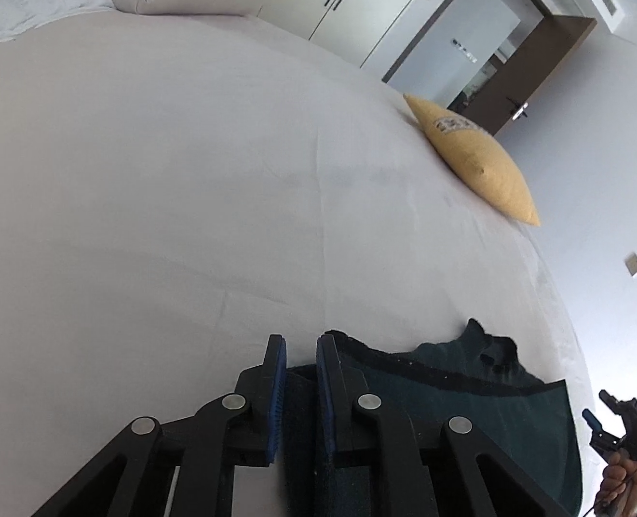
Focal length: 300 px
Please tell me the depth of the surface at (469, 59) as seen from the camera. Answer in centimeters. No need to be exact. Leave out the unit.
274
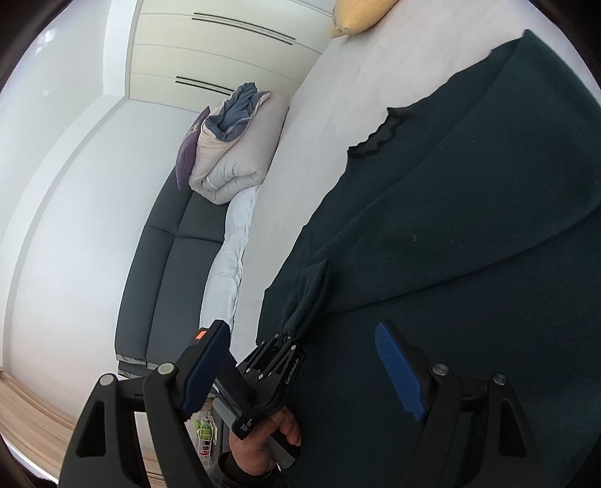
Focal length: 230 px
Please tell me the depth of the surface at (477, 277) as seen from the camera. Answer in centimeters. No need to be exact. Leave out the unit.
12
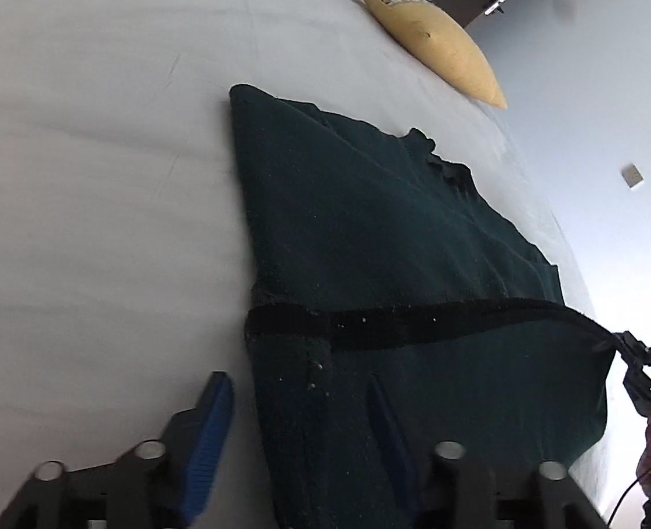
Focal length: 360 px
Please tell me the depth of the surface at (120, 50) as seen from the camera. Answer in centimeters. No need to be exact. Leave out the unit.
15
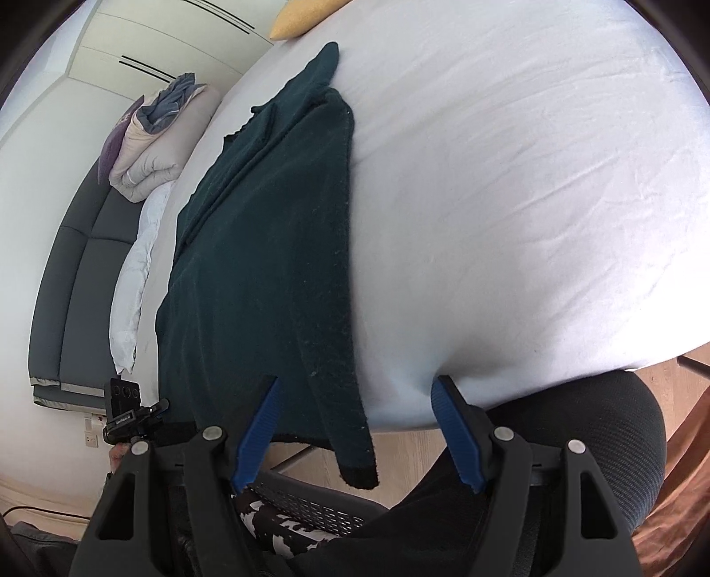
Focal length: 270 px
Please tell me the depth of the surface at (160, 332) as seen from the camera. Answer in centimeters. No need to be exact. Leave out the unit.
44
